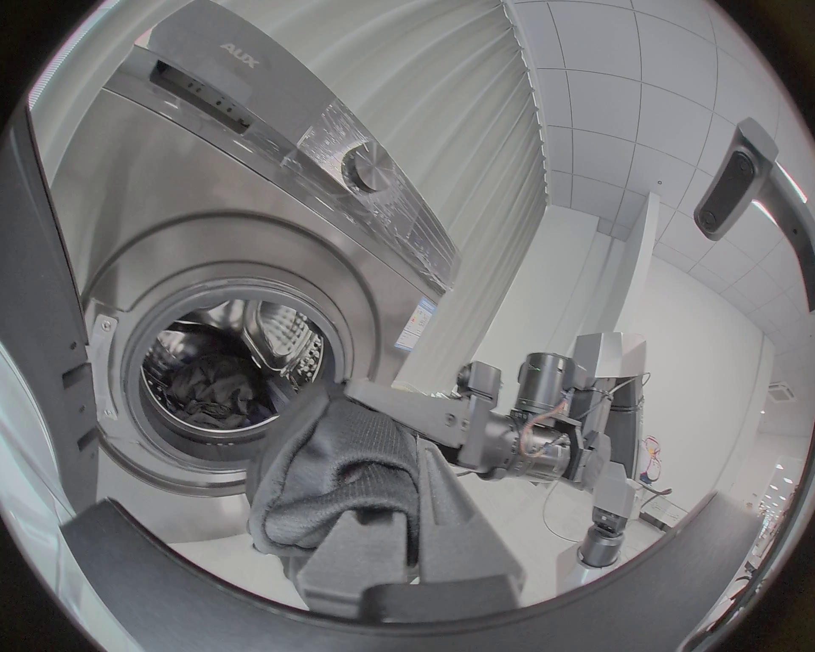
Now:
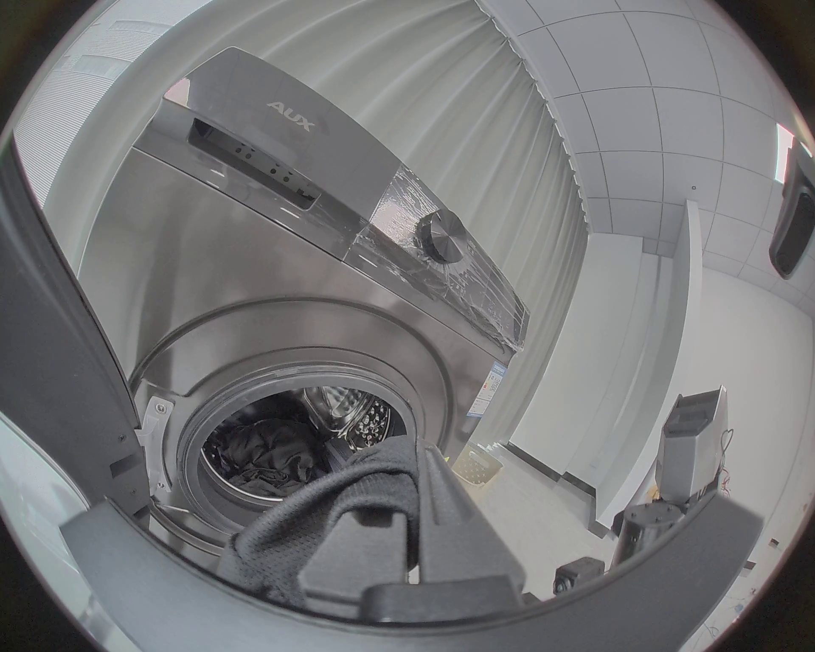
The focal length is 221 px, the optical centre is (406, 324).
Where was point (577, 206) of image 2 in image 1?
[539, 176]
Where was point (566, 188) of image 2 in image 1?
[531, 157]
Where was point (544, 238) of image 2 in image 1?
[500, 200]
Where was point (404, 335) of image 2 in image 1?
[329, 256]
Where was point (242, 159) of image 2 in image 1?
[193, 93]
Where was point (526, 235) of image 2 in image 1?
[481, 194]
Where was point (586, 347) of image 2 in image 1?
[530, 309]
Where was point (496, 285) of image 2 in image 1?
[425, 222]
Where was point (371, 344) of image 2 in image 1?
[296, 262]
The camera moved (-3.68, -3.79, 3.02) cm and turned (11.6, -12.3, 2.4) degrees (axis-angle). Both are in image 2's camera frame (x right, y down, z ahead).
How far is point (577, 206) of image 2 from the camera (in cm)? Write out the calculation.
Match in image 1: (539, 176)
Lens distortion: too large to triangulate
Depth by eye ≈ 187.6 cm
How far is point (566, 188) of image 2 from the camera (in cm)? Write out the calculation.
Match in image 1: (531, 157)
Lens distortion: too large to triangulate
Depth by eye ≈ 160.9 cm
